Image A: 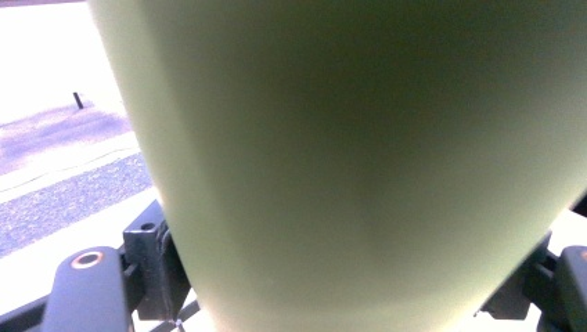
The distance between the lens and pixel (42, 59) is 1.4 m.
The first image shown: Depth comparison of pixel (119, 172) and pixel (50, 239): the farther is pixel (119, 172).
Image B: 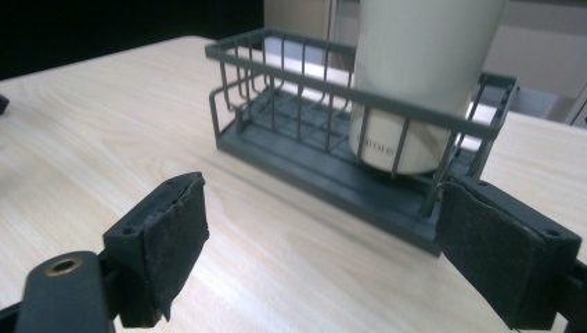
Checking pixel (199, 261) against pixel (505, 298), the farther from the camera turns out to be pixel (199, 261).
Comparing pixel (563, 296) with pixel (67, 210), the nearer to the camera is pixel (563, 296).
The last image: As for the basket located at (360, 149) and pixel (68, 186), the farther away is pixel (68, 186).
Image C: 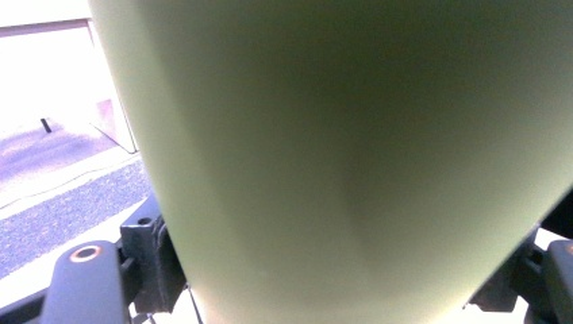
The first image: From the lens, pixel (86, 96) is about 2.0 m away.
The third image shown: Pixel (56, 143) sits 1.7 m from the camera.
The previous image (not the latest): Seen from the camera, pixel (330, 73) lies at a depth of 0.5 m.
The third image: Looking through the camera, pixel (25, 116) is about 1.3 m away.
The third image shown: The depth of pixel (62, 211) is 1.3 m.
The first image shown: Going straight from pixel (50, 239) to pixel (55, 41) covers 1.4 m.
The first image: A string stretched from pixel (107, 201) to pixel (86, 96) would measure 1.2 m.
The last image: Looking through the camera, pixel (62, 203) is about 1.3 m away.
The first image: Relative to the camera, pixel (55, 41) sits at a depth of 1.3 m.
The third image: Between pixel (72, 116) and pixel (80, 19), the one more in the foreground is pixel (80, 19).
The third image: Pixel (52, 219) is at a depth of 1.2 m.
